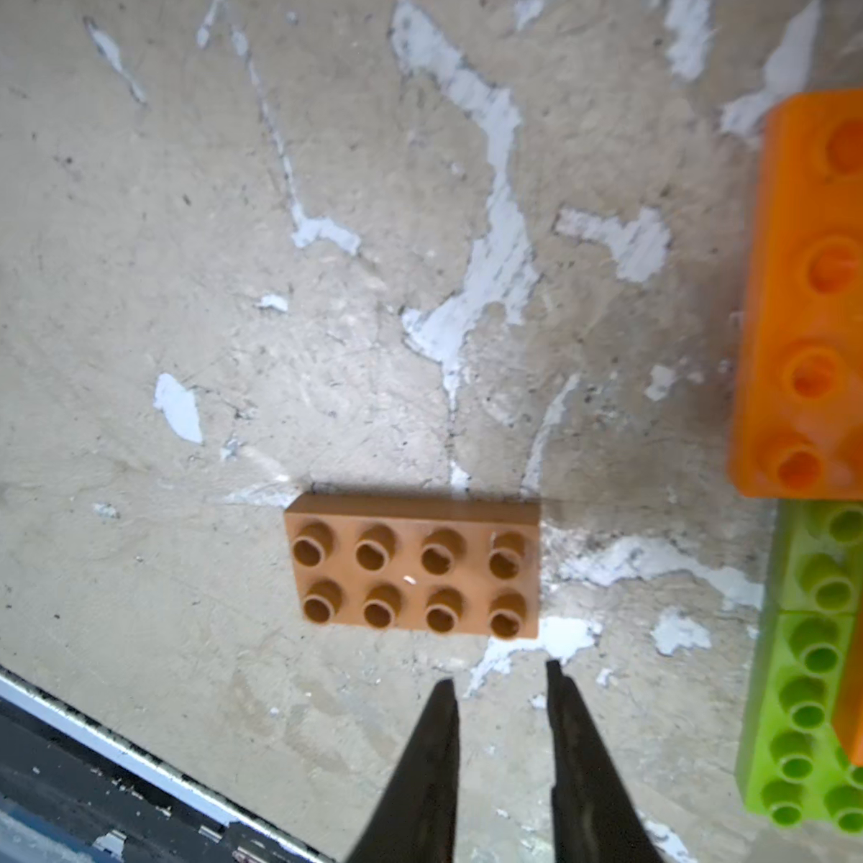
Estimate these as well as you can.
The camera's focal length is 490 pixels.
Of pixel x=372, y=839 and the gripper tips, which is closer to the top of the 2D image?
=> The gripper tips are closer to the top edge than pixel x=372, y=839.
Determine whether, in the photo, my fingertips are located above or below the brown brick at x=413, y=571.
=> The fingertips appear below the brown brick at x=413, y=571 in the photo.
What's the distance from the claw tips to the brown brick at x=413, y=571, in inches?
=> approx 1.5 in
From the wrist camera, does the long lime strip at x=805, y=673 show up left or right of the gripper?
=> Right.
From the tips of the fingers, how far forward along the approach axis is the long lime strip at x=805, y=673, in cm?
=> That'd be 1.5 cm.
